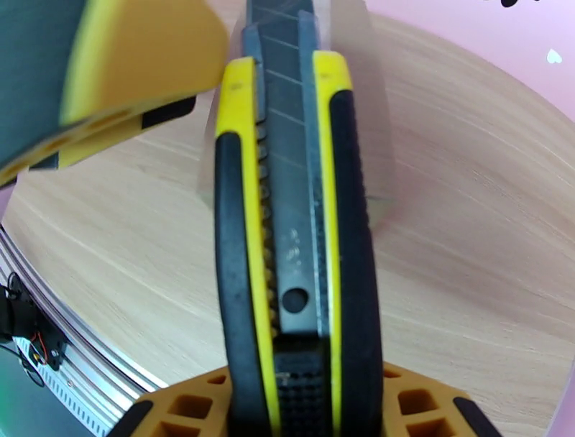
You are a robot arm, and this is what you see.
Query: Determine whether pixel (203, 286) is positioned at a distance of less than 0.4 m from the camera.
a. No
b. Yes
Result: b.
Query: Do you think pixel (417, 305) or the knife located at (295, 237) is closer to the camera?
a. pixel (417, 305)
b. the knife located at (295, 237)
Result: b.
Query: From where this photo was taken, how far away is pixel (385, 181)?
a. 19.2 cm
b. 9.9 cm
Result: a.
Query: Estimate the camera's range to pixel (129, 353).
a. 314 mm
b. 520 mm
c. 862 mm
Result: a.
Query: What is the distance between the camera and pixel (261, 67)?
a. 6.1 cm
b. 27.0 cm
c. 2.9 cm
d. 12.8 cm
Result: a.
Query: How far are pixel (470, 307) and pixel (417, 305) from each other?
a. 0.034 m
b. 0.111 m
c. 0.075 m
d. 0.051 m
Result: c.
